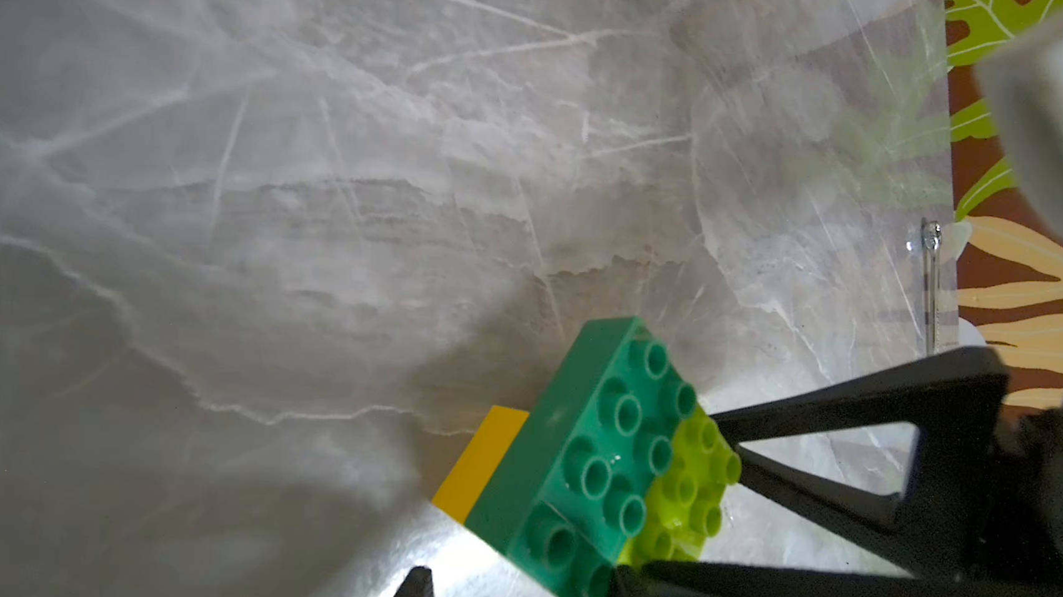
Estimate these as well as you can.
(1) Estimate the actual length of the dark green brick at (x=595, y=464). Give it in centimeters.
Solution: 6.3 cm.
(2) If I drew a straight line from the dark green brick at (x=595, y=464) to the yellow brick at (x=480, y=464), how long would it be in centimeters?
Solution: 3.3 cm.
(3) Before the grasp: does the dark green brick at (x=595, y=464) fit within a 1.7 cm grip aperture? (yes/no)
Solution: No.
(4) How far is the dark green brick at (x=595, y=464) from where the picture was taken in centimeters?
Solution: 9.8 cm.
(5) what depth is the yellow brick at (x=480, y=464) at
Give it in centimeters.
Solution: 11.4 cm.
